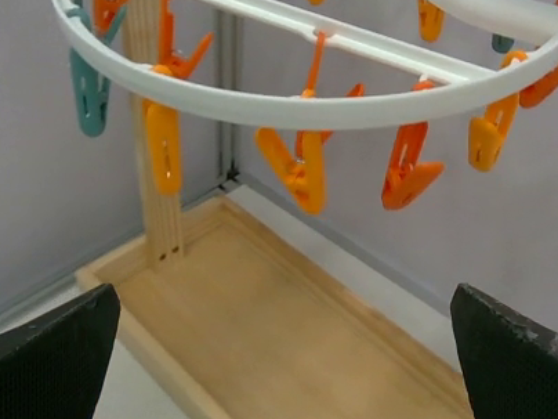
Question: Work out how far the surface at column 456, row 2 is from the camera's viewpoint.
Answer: I'd say 30.4 cm.

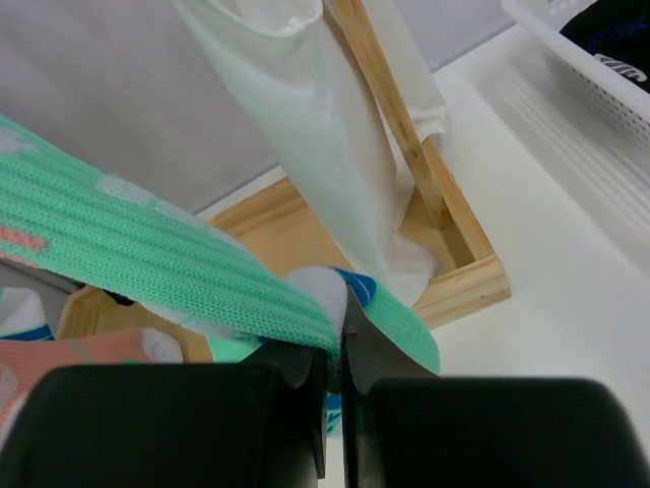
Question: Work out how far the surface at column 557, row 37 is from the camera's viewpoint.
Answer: I'd say 33.0 cm.

